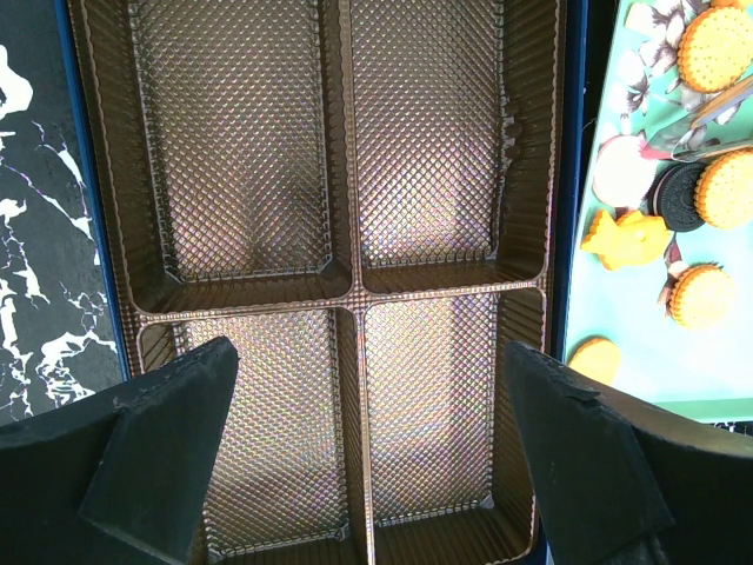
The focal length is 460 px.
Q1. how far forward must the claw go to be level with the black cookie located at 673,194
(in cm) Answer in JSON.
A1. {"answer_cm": 15.6}

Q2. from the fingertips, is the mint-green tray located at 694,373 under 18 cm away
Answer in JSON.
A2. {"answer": false}

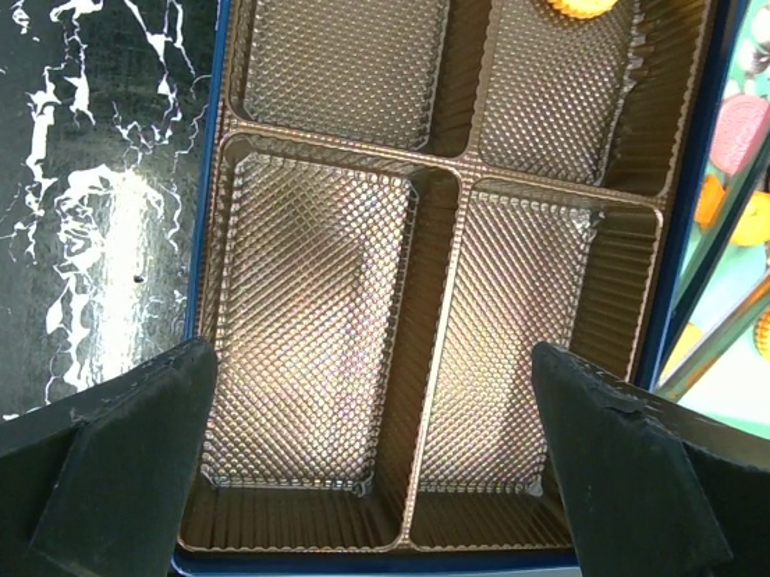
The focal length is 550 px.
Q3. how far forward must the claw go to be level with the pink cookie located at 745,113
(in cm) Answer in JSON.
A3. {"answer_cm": 19.9}

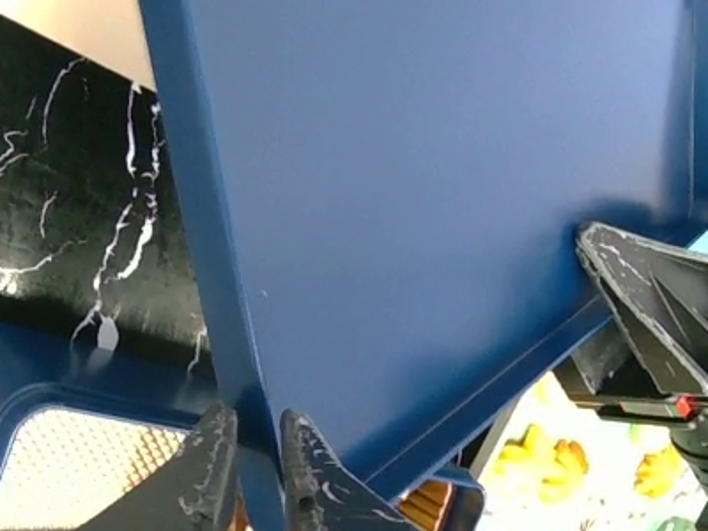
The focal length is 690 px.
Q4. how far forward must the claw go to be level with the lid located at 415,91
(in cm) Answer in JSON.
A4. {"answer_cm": 9.8}

